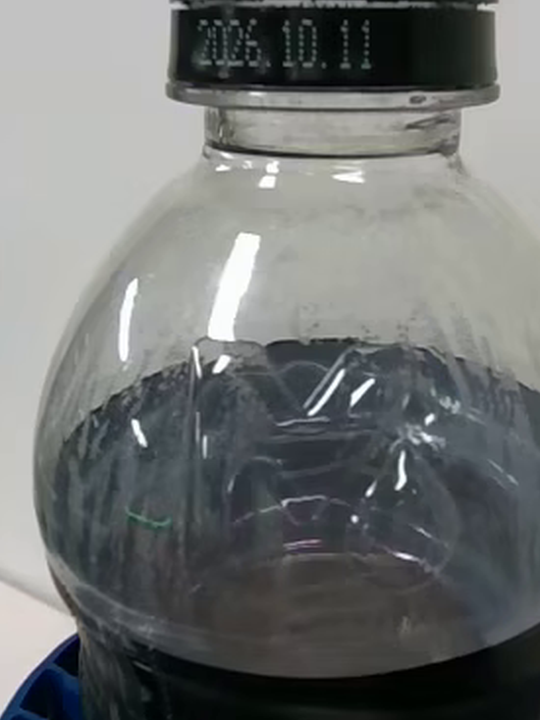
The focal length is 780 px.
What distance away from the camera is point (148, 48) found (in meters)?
0.507

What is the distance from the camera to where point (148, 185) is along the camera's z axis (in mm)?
546

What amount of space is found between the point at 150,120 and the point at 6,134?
0.603ft

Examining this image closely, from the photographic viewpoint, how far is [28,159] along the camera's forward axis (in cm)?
63.6

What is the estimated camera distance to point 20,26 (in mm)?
591

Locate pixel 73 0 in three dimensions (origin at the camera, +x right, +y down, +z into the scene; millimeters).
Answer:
(-135, -248, 542)

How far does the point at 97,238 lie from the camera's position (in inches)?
23.80

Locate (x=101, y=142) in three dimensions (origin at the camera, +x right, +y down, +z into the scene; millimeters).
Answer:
(-121, -157, 567)

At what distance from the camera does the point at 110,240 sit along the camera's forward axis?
0.591m

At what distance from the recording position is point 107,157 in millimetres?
567

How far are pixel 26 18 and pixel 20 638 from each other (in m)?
0.601

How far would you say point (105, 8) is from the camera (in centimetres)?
52.3

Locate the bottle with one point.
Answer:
[332,483]
